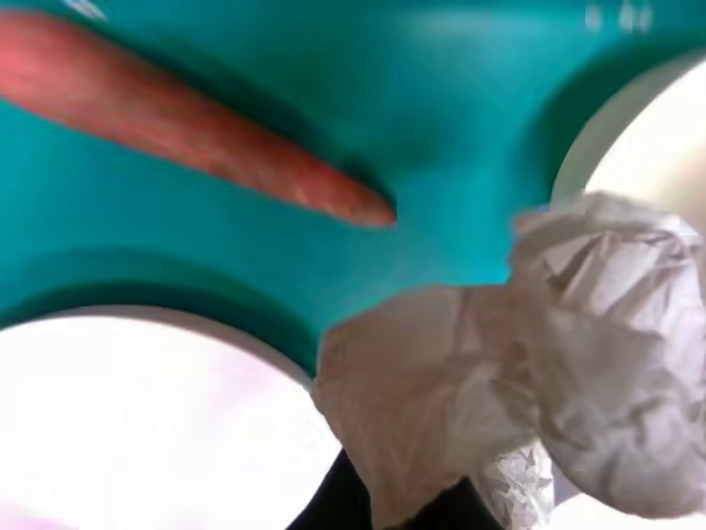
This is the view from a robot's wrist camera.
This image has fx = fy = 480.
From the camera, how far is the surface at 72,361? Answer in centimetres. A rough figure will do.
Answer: About 21 centimetres.
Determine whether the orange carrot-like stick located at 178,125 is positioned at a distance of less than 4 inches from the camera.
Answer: No.
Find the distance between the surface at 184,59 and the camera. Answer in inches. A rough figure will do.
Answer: I'd say 6 inches.
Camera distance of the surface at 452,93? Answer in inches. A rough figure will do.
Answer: I'd say 6 inches.
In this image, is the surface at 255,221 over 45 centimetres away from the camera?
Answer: No.
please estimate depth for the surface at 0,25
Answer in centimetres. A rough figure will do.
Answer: The depth is 13 centimetres.
